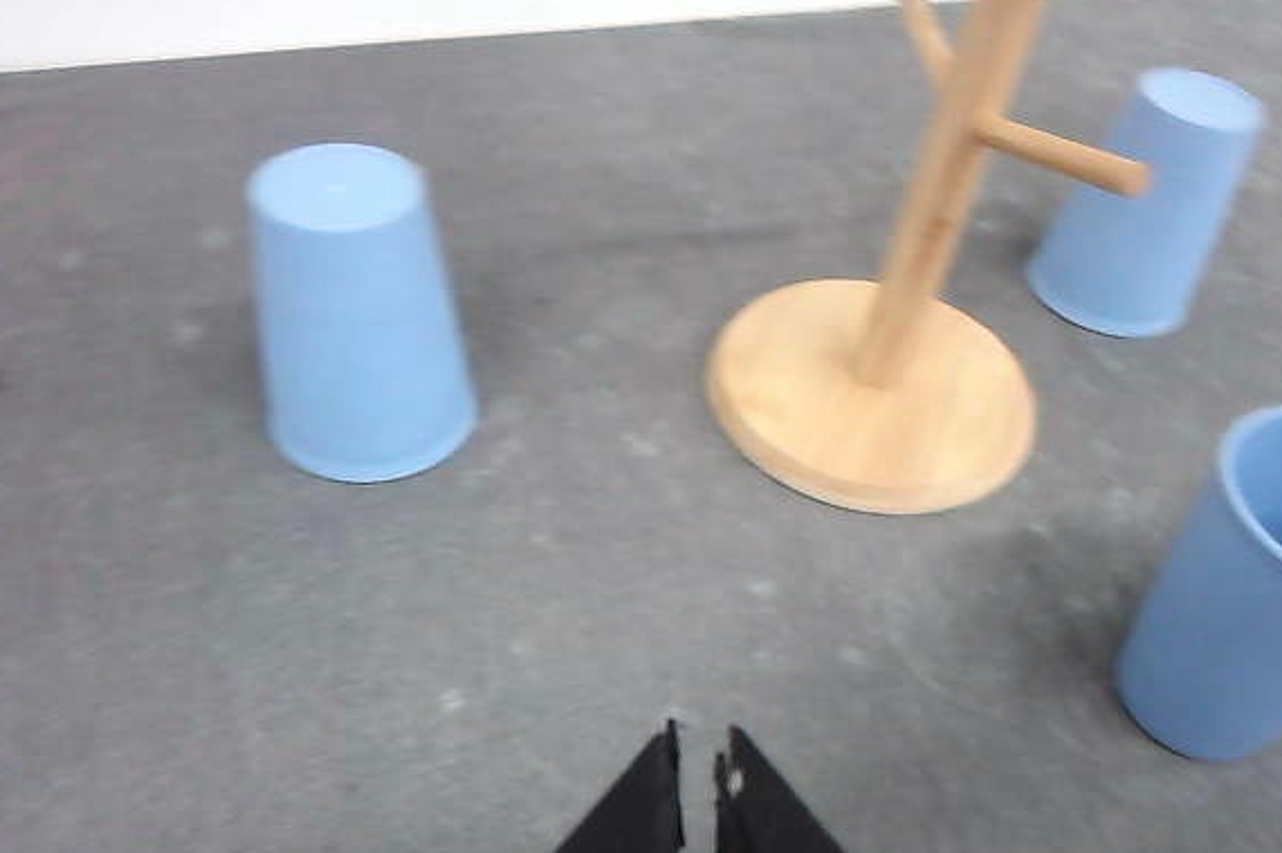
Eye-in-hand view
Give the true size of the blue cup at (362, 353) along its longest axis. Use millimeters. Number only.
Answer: 127
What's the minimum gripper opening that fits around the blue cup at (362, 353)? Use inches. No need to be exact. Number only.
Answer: 3
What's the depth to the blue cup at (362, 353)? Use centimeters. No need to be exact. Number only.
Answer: 38
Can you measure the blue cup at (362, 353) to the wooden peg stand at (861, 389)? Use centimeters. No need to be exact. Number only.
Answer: 22
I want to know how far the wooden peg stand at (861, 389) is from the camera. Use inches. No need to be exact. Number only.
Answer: 18
